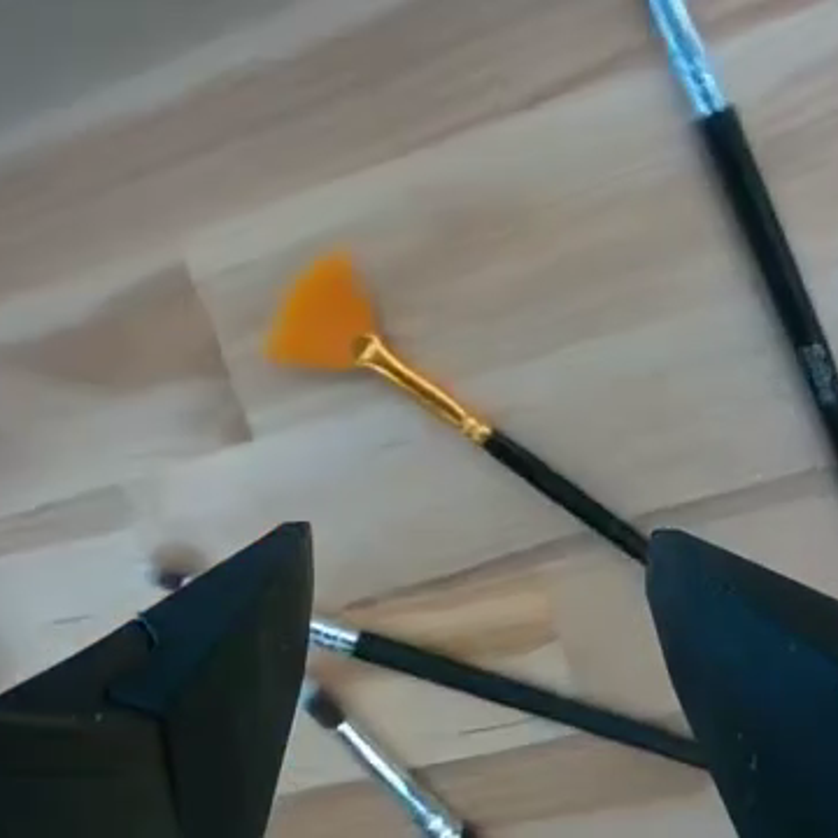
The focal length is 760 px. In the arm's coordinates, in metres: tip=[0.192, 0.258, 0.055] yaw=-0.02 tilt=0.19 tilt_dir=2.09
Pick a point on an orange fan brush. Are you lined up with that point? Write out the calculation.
Orange fan brush: at (476, 429)
Going straight down, the gripper lands at: (485, 481)
Offset right in the image ~ -0.002 m
Offset up in the image ~ 0.011 m
Image right, in the arm's axes = (cos(yaw), sin(yaw)) = (cos(-0.02), sin(-0.02)) = (1.000, -0.020)
Image up, in the arm's axes = (-sin(yaw), cos(yaw)) = (0.020, 1.000)
Move = offset right * image right + offset up * image up = -0.002 * (1.000, -0.020) + 0.011 * (0.020, 1.000) = (-0.002, 0.011) m
Goal = tip + move = (0.192, 0.258) + (-0.002, 0.011) = (0.190, 0.269) m
Length of the move = sqrt((-0.002)**2 + 0.011**2) = 0.011 m
Lined up (within 0.02 m)? 0.011 < 0.02, so yes
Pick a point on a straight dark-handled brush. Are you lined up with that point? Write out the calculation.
Straight dark-handled brush: at (790, 303)
Going straight down, the gripper lands at: (485, 481)
Offset right in the image ~ 0.053 m
Offset up in the image ~ 0.035 m
Image right, in the arm's axes = (cos(yaw), sin(yaw)) = (cos(-0.02), sin(-0.02)) = (1.000, -0.020)
Image up, in the arm's axes = (-sin(yaw), cos(yaw)) = (0.020, 1.000)
Move = offset right * image right + offset up * image up = 0.053 * (1.000, -0.020) + 0.035 * (0.020, 1.000) = (0.054, 0.034) m
Goal = tip + move = (0.192, 0.258) + (0.054, 0.034) = (0.246, 0.292) m
Length of the move = sqrt(0.054**2 + 0.034**2) = 0.064 m
Lined up (within 0.02 m)? 0.064 >= 0.02, so no
